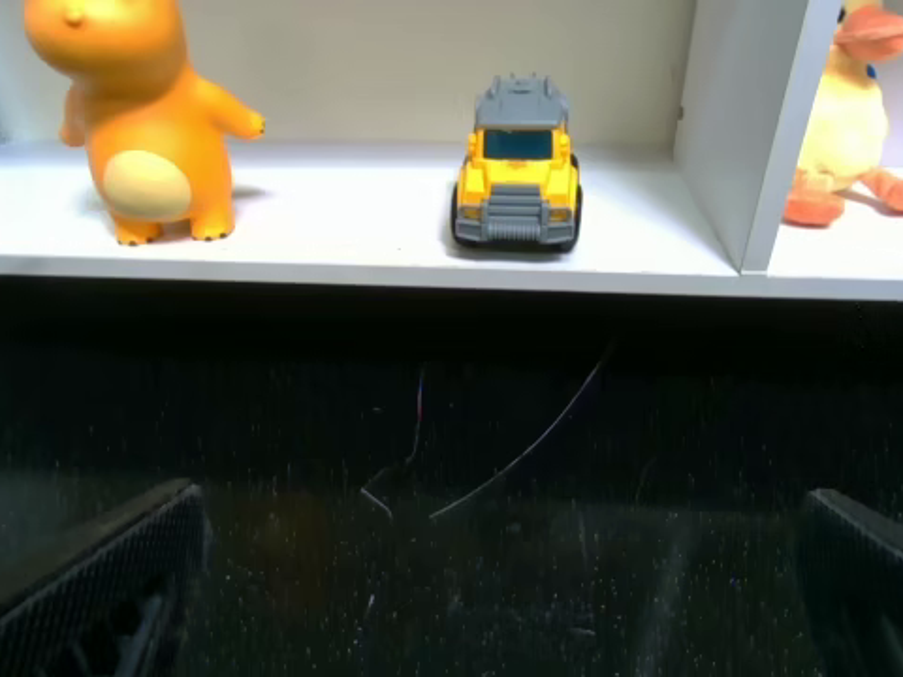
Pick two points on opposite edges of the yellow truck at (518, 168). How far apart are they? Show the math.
True span ≈ 8.2 cm
Endpoints: (514, 244), (524, 75)
Span in the image = √((524 − 514)² + (244 − 75)²) = 169 px
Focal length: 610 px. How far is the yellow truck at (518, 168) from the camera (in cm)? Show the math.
Depth = focal length × true span ÷ span in the image = 610 × 8.2 ÷ 169 = 29.6 cm
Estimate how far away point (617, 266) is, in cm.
29.9
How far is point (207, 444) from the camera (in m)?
0.329
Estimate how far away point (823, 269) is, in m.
0.296
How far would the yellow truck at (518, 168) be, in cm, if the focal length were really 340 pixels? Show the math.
Depth = focal length × true span ÷ span in the image = 340 × 8.2 ÷ 169 = 16.5 cm
